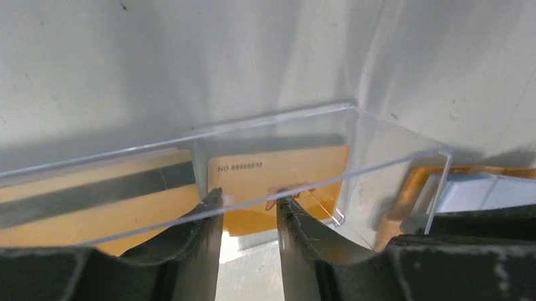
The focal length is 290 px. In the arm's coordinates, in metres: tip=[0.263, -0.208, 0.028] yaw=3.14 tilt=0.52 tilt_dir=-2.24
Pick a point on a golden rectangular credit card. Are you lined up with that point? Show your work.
Golden rectangular credit card: pixel (74, 208)
Spot straight below the gripper: (240, 185)
Offset right in the image ≈ -0.082 m
Offset up in the image ≈ 0.005 m (as if seen from straight overhead; perspective puts the point's pixel below the landing spot)
Image right, in the arm's axes = (cos(yaw), sin(yaw)) = (cos(3.14), sin(3.14)) = (-1.000, 0.002)
Image up, in the arm's axes = (-sin(yaw), cos(yaw)) = (-0.002, -1.000)
Move = offset right * image right + offset up * image up = -0.082 * (-1.000, 0.002) + 0.005 * (-0.002, -1.000) = (0.082, -0.005) m
Target = tip + move = (0.263, -0.208) + (0.082, -0.005) = (0.345, -0.213) m
Length of the move = sqrt(0.082^2 + (-0.005)^2) = 0.082 m
Lined up (within 0.02 m)? 0.082 >= 0.02, so no
